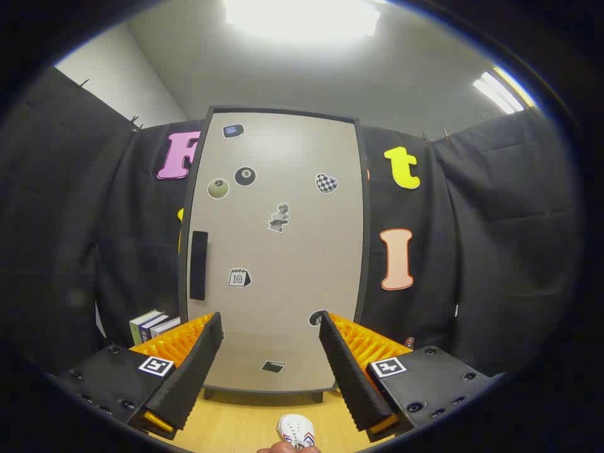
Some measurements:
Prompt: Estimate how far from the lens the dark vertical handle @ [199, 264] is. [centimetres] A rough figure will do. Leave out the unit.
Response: 33

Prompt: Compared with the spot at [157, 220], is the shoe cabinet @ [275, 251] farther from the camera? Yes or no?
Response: No.

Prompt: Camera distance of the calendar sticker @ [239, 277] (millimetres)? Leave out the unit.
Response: 360

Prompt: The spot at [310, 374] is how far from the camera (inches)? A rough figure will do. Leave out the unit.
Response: 14

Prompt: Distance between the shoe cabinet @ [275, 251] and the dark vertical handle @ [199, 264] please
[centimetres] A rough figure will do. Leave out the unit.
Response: 14

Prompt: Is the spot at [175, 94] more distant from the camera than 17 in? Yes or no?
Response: Yes.

